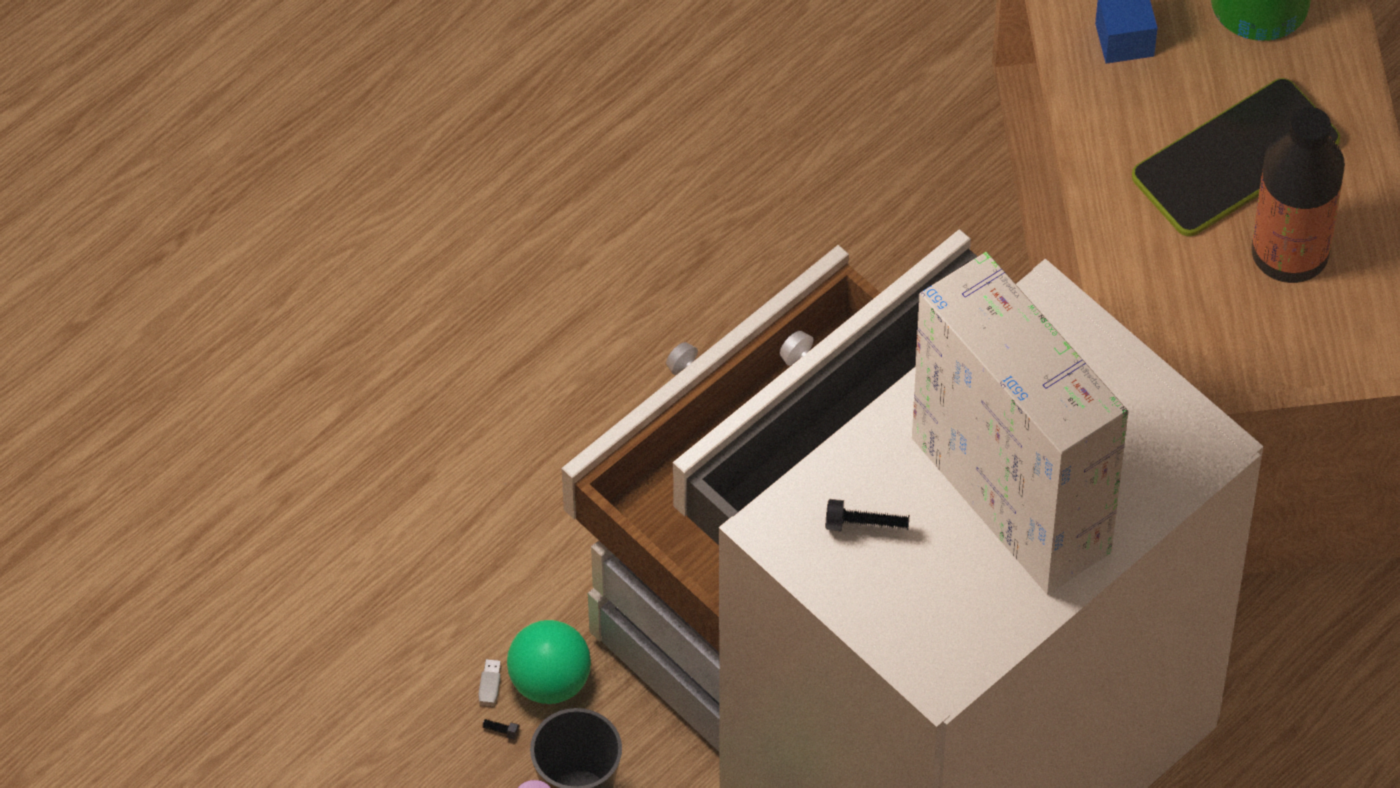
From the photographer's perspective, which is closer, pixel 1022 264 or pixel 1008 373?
pixel 1008 373

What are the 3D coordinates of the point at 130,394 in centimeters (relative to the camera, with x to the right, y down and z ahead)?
(-46.9, 0.0, 457.7)

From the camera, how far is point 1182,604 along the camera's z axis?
4.146 m

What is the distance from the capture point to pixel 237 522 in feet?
14.810

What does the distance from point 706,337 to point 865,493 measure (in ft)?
1.945

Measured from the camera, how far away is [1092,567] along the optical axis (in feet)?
13.129

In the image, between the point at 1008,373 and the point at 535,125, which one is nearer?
the point at 1008,373

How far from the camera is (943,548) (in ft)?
13.157

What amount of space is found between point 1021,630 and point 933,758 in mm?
111

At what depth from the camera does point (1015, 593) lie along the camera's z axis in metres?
3.991

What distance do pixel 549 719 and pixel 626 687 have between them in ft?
0.409

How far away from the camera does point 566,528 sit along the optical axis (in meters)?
4.510

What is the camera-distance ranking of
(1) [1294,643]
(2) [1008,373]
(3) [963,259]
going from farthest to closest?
(1) [1294,643]
(3) [963,259]
(2) [1008,373]

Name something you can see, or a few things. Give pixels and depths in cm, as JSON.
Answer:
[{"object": "ball", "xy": [548, 661], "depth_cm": 437.5}]

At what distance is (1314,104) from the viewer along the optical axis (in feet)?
14.470

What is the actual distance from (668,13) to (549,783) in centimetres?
79.1

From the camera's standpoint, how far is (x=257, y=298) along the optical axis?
15.174 feet

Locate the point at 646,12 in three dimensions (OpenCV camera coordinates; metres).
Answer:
(-0.046, -0.328, 4.773)
